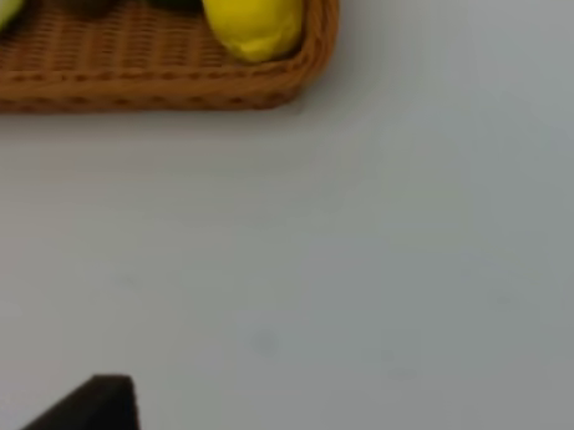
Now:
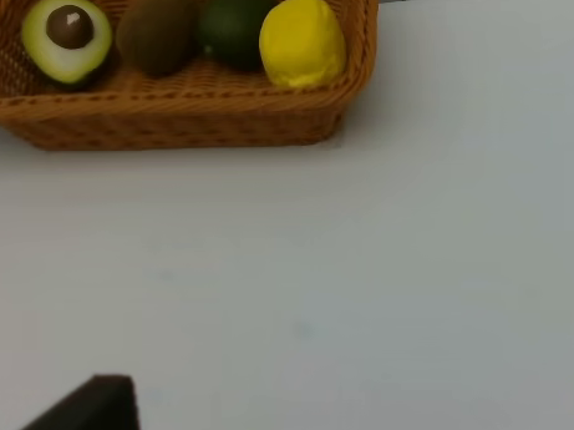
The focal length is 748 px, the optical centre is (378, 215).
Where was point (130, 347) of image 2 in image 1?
[88, 362]
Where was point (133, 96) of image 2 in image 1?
[62, 76]
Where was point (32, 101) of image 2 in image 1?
out of view
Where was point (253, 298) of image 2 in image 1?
[215, 304]
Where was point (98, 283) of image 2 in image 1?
[48, 285]
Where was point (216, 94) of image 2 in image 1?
[156, 74]
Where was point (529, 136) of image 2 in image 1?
[508, 99]
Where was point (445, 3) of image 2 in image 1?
out of view
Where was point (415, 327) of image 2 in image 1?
[385, 338]
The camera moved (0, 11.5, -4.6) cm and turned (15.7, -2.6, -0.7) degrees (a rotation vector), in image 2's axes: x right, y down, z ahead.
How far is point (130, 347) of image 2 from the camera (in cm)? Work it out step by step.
In image 1: (88, 362)
Lens distortion: small
Corrected for the turn = (88, 362) rotated by (-15.7, 2.6, 0.7) degrees = (97, 584)
Disparity in y = 584 - 347 = 237 px
Pixels from centre = 584 - 215 = 369 px
Depth = (focal length · move down - pixels from centre · move ahead) / disparity = (748 · 11.5 - 369 · (-4.6)) / 237 = (8602 - (-1697.4)) / 237 = 10299.4 / 237 = 43.5 cm
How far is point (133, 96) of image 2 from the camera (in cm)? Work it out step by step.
In image 1: (62, 76)
Lens distortion: small
Corrected for the turn = (62, 76) rotated by (-15.7, 2.6, 0.7) degrees = (106, 280)
Disparity in y = 280 - 96 = 184 px
Pixels from centre = 280 - 215 = 65 px
Depth = (focal length · move down - pixels from centre · move ahead) / disparity = (748 · 11.5 - 65 · (-4.6)) / 184 = (8602 - (-299)) / 184 = 8901 / 184 = 48.4 cm
